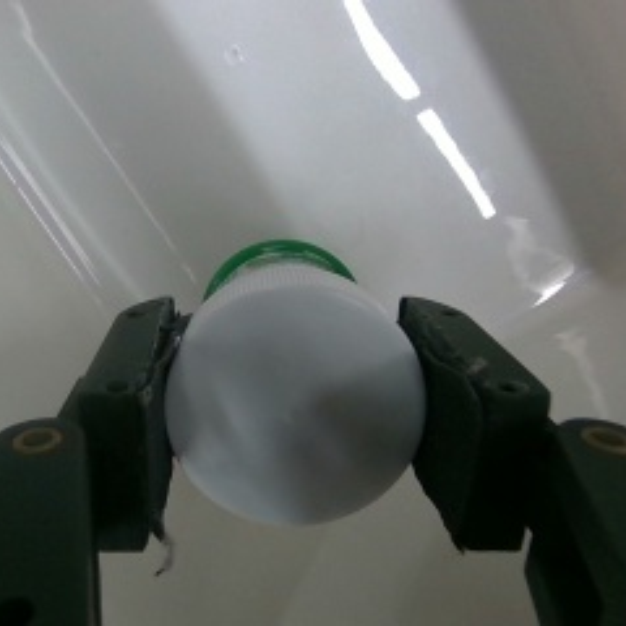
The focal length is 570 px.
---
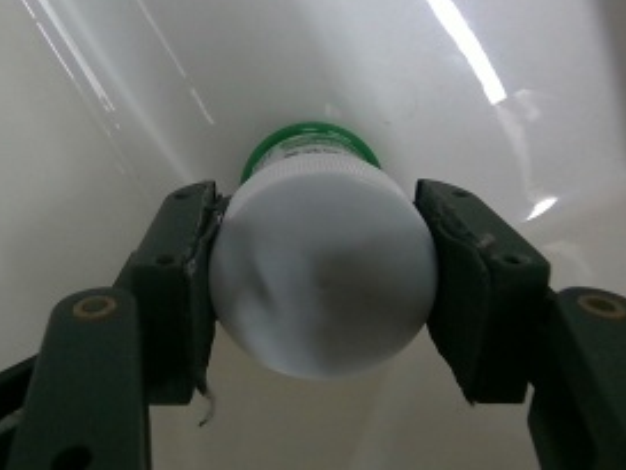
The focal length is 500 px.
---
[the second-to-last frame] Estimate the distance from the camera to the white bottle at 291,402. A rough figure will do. Approximately 84mm
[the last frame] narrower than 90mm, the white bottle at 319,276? Yes
